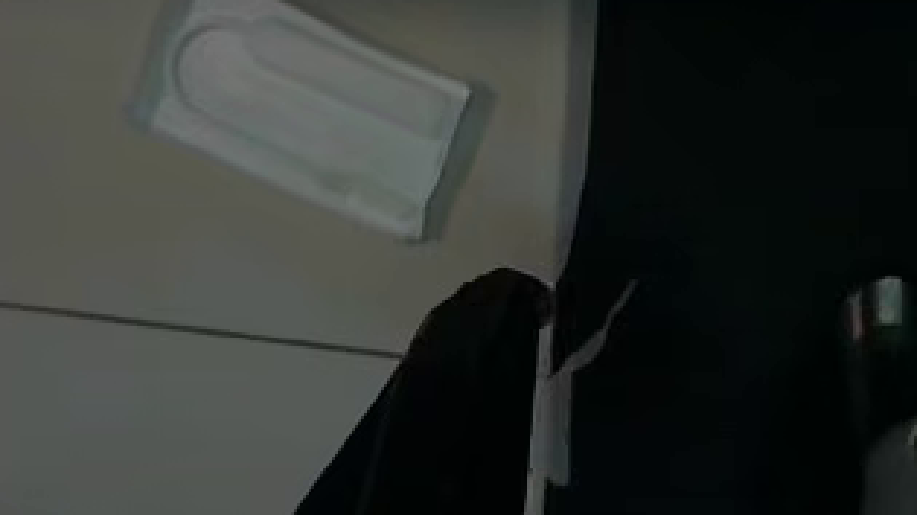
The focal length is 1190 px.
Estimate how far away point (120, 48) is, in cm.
70.0
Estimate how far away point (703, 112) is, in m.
0.667
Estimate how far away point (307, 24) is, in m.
0.685
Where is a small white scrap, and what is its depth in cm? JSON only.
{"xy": [257, 85], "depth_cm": 69.2}
